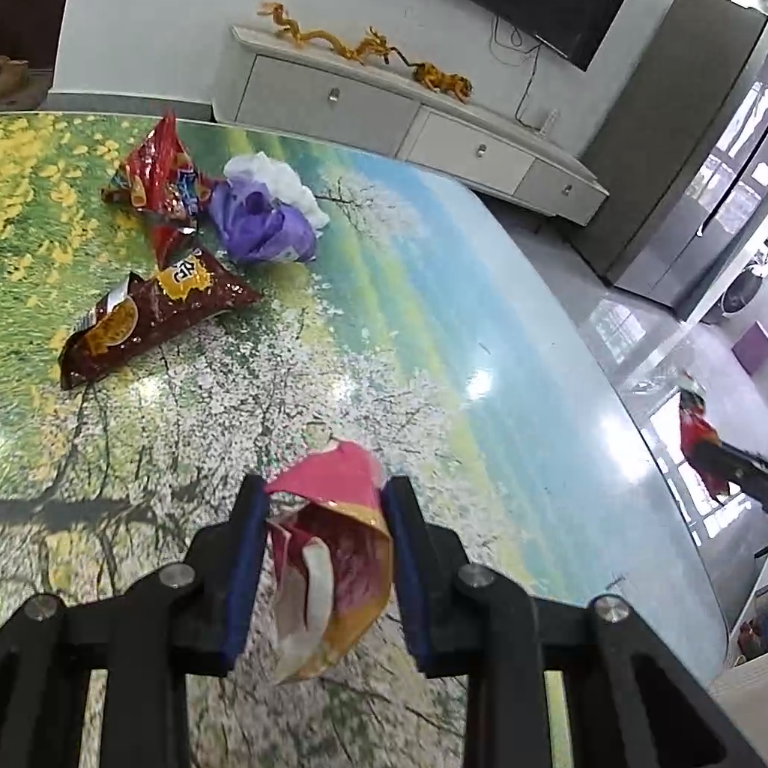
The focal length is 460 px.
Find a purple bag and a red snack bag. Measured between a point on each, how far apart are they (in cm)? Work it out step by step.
Purple bag: pixel (261, 230), depth ≈ 24.7 cm
Red snack bag: pixel (140, 315), depth ≈ 19.4 cm
Gap across the image ≈ 7.1 cm
Depth gap = 24.7 − 19.4 = 5.3 cm
Distance = √(gap across the image² + depth gap²) = √(7.1² + 5.3²) = 8.9 cm
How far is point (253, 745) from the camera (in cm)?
11.7
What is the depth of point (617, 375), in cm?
142.5
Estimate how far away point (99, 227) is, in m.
0.26
